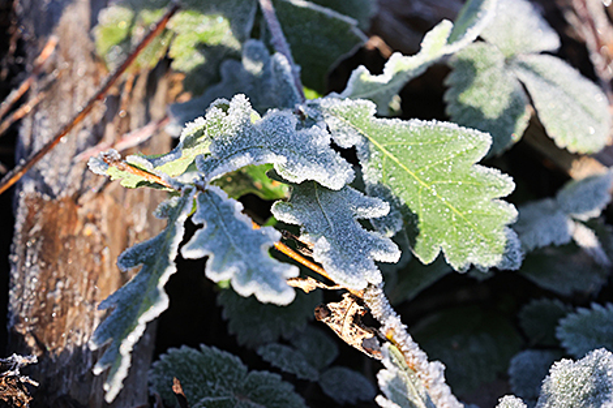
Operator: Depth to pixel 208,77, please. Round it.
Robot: 28 centimetres
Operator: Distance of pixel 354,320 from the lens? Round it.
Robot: 20 centimetres
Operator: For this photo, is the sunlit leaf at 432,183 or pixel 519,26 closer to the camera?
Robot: The sunlit leaf at 432,183
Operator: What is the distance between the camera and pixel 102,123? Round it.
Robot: 27 centimetres
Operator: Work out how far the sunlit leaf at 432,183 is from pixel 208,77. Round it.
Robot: 12 centimetres
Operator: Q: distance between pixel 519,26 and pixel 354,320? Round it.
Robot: 14 centimetres
